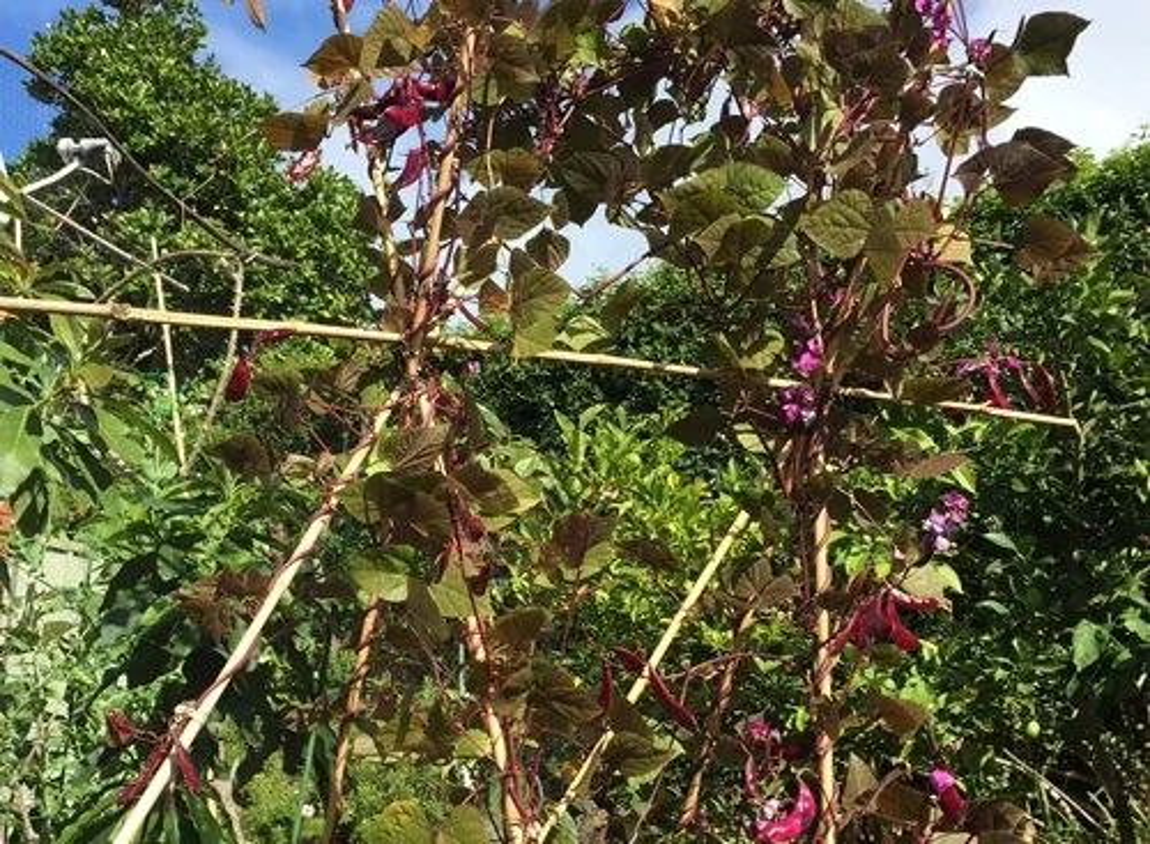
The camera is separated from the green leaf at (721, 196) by 193.9 centimeters.
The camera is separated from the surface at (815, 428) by 203.5 centimeters.
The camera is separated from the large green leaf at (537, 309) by 195.7 centimeters.
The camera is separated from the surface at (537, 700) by 192.0 centimeters.
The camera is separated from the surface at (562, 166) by 211.6 centimeters.
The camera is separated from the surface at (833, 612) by 205.5 centimeters.
